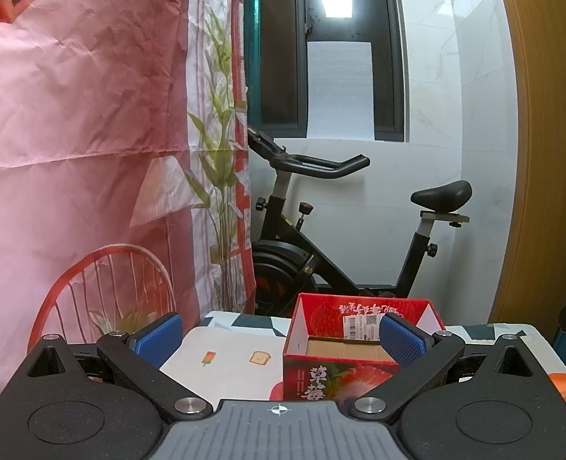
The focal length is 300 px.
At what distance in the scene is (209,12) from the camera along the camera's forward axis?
66.5 centimetres

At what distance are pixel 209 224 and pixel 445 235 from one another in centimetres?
111.3

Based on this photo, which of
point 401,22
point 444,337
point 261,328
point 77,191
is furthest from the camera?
point 401,22

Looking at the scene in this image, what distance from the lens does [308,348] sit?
26.07 inches

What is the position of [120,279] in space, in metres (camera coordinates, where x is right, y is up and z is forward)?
(-0.274, -0.082, 0.457)

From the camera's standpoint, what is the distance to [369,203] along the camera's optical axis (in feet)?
4.502

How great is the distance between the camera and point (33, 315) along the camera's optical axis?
10.71 inches

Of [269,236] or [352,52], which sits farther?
[352,52]

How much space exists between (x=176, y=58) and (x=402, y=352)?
0.677 meters

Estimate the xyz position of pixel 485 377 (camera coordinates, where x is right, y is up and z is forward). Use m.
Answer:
(0.053, -0.038, 0.060)

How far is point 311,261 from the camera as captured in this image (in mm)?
1187

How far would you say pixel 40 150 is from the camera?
0.910 ft

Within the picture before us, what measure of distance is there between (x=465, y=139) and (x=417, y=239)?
54.1 centimetres

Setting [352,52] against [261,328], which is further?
[352,52]

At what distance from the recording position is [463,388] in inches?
2.26

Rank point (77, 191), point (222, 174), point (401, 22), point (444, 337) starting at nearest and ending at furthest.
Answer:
1. point (444, 337)
2. point (77, 191)
3. point (222, 174)
4. point (401, 22)

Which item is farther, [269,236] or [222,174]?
[269,236]

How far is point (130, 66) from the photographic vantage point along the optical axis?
0.425 metres

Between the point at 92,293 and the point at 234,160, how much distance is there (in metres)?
0.634

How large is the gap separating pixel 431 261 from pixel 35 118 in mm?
1546

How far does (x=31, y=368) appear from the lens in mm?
61

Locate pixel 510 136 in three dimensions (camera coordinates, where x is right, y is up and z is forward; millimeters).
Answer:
(724, 309, 740)

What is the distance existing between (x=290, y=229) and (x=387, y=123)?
75.1 cm
